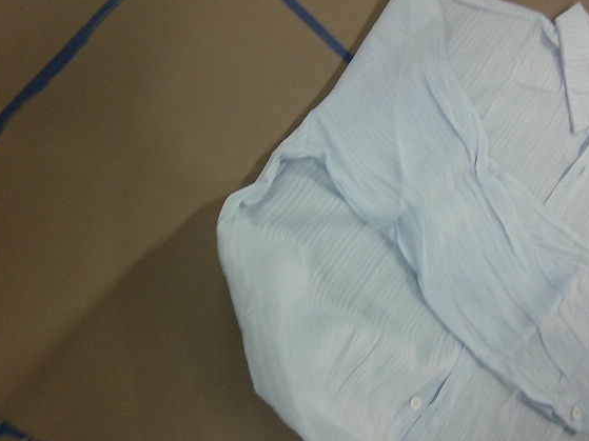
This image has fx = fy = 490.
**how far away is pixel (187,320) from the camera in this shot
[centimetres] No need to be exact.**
39

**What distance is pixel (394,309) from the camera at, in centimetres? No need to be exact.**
44

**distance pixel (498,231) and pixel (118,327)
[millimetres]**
362

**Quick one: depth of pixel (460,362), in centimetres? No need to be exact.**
46

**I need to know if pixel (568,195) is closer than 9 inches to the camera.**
No

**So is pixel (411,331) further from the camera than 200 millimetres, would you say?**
Yes

